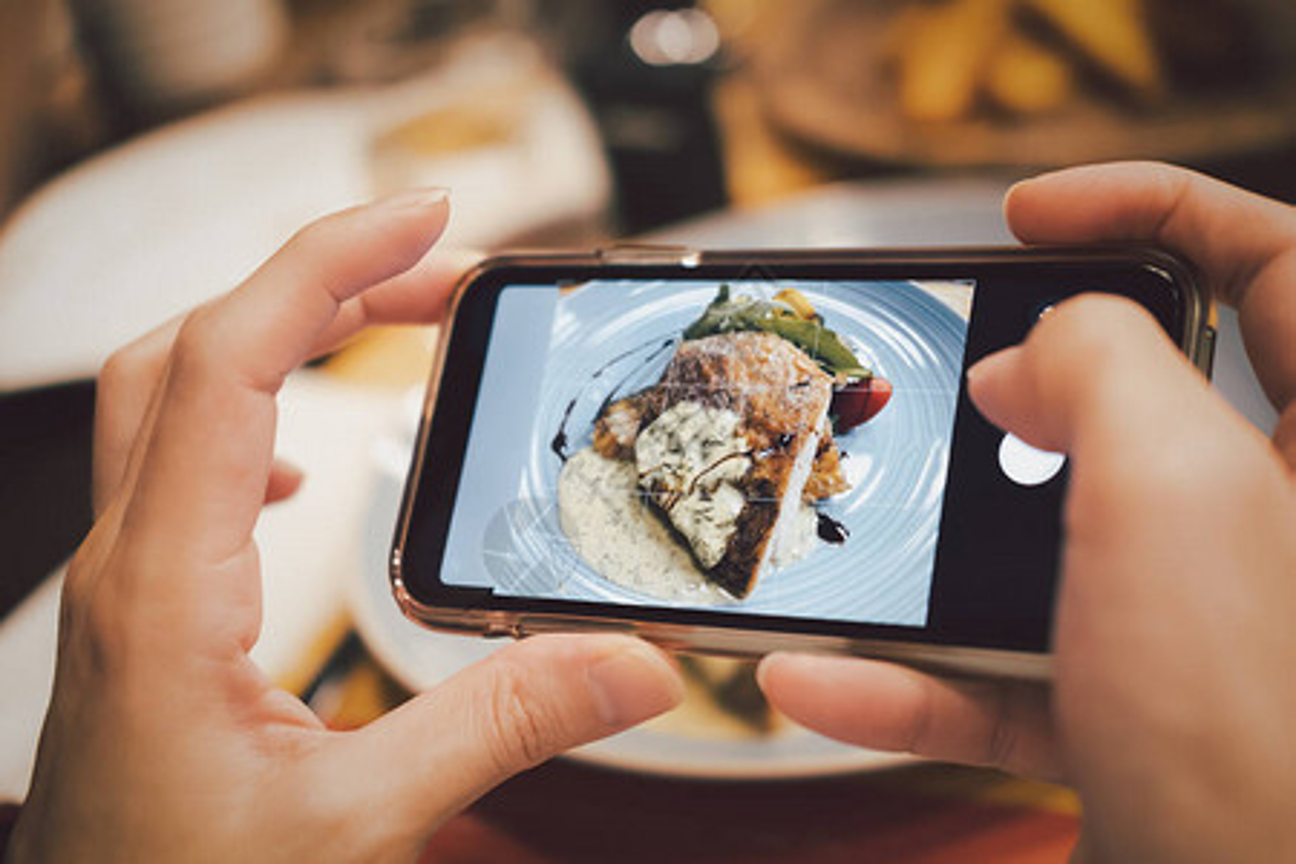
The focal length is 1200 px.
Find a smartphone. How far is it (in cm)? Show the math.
Location: (753, 450)
Endpoints: (407, 485), (1208, 370)
Apparent span = √((1208 − 407)² + (485 − 370)²) = 809 px
Real span ≈ 14.2 cm
Distance from the camera = focal length × real span / apparent span = 1200 × 14.2 / 809 = 21.1 cm
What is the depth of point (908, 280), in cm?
21.7
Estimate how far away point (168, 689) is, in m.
0.187
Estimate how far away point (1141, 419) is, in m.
0.157
